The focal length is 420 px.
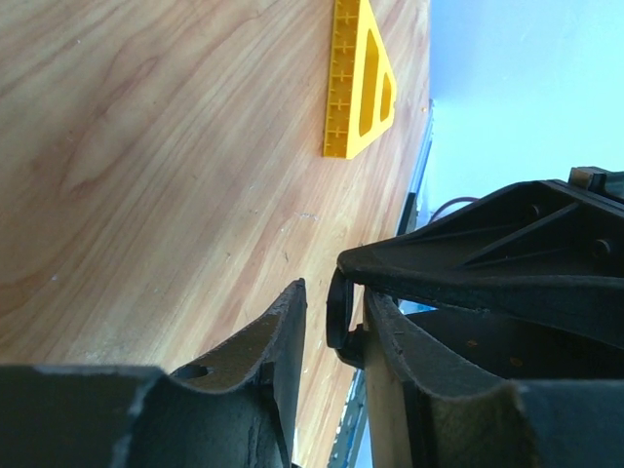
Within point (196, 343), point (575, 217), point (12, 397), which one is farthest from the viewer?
point (196, 343)

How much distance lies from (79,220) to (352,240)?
0.26 m

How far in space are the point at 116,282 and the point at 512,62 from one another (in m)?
0.68

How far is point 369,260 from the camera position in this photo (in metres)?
0.14

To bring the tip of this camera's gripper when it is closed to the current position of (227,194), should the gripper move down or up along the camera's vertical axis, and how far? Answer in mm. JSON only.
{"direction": "up", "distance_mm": 34}

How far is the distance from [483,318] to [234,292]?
10.1 cm

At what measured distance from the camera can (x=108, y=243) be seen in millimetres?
117

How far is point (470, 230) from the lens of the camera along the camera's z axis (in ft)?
0.48

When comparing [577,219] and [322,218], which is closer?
[577,219]

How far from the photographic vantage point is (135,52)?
0.380 ft

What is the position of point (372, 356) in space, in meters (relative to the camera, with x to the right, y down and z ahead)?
(0.016, 0.032, 0.111)

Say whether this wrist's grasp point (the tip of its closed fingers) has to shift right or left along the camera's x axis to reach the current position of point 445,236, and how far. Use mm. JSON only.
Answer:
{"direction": "right", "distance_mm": 39}

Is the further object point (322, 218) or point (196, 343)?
point (322, 218)

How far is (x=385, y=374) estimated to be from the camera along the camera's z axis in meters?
0.09

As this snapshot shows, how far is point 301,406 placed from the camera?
0.942ft

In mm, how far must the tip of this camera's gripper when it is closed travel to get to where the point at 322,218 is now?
127

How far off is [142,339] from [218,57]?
0.10m

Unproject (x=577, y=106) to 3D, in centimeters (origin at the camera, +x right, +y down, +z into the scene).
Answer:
(41.9, -20.1, 63.7)

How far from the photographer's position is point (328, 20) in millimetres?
236

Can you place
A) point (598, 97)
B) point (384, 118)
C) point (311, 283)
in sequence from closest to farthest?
point (311, 283) < point (384, 118) < point (598, 97)

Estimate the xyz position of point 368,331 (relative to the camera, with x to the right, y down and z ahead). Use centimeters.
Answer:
(1.7, 2.9, 12.3)

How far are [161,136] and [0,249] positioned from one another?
0.05 meters

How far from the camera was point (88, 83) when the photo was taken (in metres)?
0.10

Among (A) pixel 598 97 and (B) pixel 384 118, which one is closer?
(B) pixel 384 118

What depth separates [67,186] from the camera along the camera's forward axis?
0.10 m

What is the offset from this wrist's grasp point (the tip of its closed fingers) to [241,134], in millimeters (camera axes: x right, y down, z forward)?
(-36, -59, 21)

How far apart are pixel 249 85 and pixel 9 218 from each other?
0.341 ft
